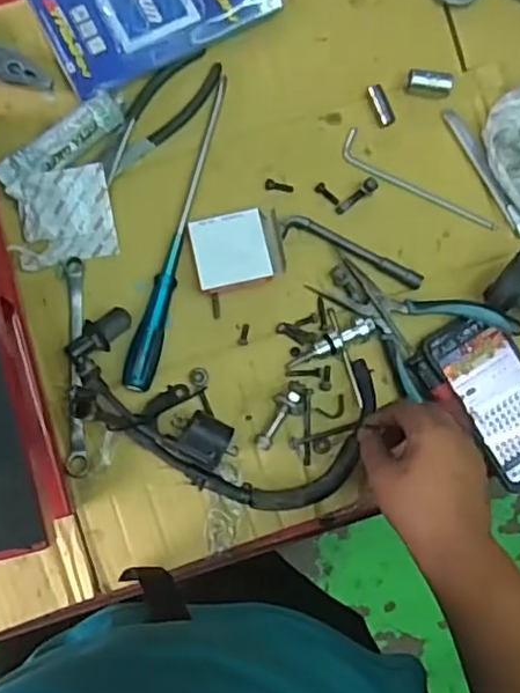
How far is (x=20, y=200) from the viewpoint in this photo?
60.3cm

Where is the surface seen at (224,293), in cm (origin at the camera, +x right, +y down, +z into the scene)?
(-3.3, -4.8, 62.7)

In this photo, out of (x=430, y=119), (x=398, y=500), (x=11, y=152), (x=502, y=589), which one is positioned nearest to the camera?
(x=502, y=589)

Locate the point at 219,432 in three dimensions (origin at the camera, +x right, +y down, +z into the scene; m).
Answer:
(-0.036, 0.075, 0.595)

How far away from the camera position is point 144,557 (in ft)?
1.949

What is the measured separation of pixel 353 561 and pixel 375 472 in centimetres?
83.9

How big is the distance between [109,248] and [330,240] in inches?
8.00

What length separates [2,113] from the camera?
61.2 centimetres

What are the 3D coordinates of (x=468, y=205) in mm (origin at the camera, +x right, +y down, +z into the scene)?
(197, -133, 678)

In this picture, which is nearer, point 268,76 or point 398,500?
point 398,500

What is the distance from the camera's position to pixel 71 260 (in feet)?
1.993

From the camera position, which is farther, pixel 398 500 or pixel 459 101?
pixel 459 101

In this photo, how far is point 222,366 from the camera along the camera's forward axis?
2.060 ft

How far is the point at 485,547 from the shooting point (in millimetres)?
480

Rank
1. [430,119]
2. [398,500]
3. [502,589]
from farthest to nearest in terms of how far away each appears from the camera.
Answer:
1. [430,119]
2. [398,500]
3. [502,589]

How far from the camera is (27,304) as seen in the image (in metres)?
0.607

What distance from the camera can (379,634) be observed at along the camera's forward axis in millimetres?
1303

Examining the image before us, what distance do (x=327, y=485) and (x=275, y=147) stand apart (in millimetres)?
314

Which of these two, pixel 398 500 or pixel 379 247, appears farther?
pixel 379 247

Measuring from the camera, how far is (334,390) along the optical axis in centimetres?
63.6

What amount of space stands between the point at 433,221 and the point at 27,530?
463mm

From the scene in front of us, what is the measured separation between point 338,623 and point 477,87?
40.54 inches

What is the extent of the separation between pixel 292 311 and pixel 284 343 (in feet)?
0.098
